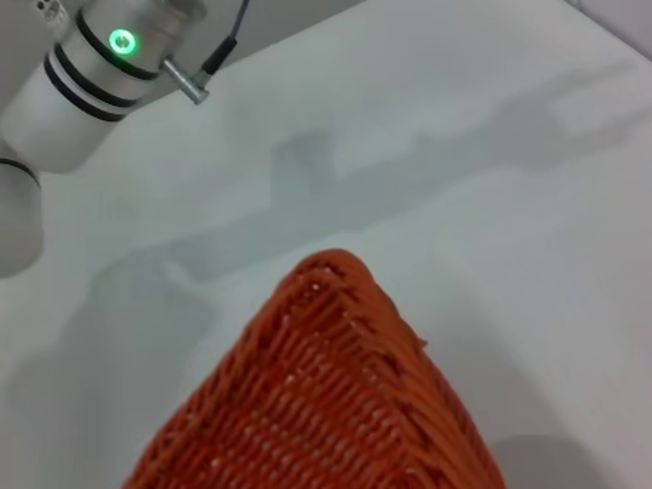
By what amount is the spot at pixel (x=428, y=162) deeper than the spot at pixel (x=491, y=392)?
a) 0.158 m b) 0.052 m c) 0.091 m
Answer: a
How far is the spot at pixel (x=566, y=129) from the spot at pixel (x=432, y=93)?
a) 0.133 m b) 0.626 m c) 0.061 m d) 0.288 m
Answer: a
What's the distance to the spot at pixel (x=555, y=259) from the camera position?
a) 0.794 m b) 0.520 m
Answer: b
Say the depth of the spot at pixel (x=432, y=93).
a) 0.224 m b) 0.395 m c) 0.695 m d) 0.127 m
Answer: c
